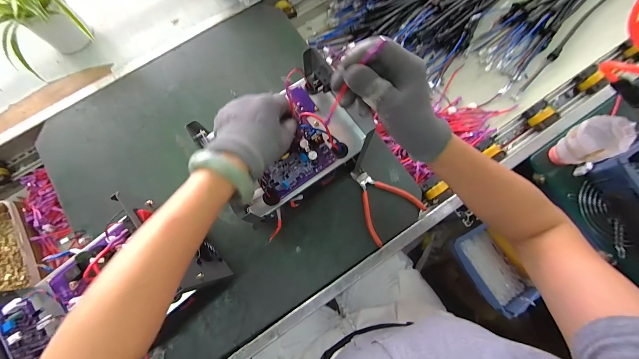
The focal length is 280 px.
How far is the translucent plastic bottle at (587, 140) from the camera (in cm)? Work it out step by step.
Edge pixels: (548, 153), (636, 125)
Physical span across the line of sight ≈ 15.7 cm
Span in pixels = √((636 − 548)² + (153 − 125)²) = 92 px
Distance from the camera = focal length × physical span / span in pixels = 280 × 15.7 / 92 = 47.8 cm
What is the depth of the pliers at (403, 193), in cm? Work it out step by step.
Edge pixels: (350, 174), (426, 209)
Physical span across the line of sight ≈ 15.5 cm
Span in pixels = √((426 − 350)² + (209 − 174)²) = 84 px
Distance from the camera = focal length × physical span / span in pixels = 280 × 15.5 / 84 = 51.7 cm
